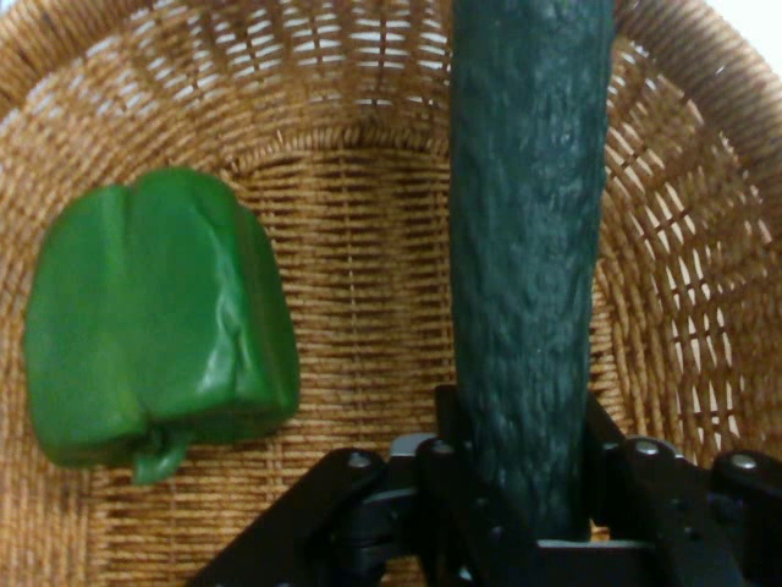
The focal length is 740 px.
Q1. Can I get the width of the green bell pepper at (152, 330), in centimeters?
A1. Probably around 7.3 cm.

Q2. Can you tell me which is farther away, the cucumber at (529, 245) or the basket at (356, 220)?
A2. The more distant is the basket.

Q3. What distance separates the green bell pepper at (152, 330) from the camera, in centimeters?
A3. Depth: 18.9 cm.

